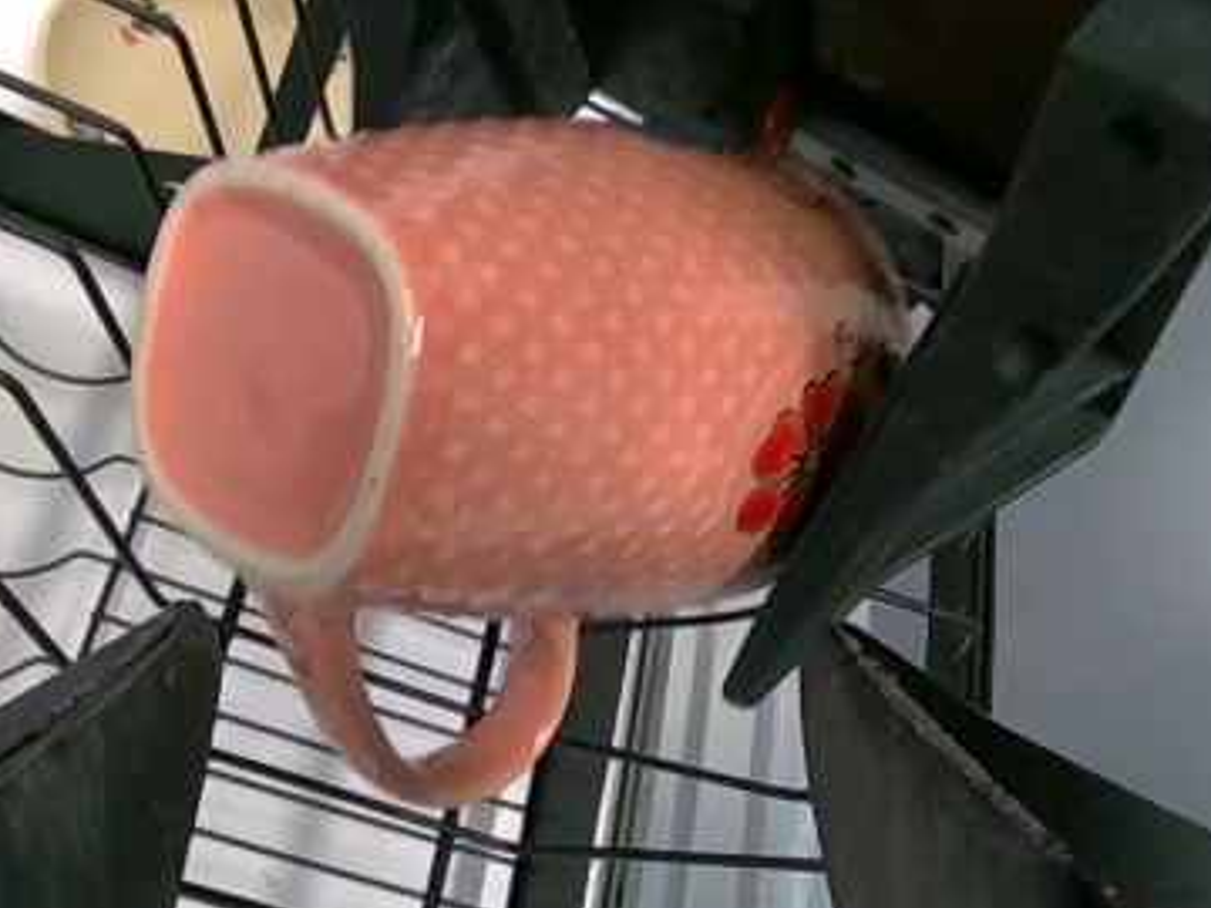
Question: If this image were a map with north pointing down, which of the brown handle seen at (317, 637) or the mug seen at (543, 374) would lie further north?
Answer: the brown handle

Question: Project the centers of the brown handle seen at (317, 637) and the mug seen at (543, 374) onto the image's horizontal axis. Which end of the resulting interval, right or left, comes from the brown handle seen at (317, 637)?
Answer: left

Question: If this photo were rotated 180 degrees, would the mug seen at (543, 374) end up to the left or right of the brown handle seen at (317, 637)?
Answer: left

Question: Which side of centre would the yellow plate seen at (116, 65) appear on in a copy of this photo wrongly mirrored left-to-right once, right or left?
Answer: right

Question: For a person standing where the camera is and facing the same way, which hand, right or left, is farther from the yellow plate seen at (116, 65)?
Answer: right

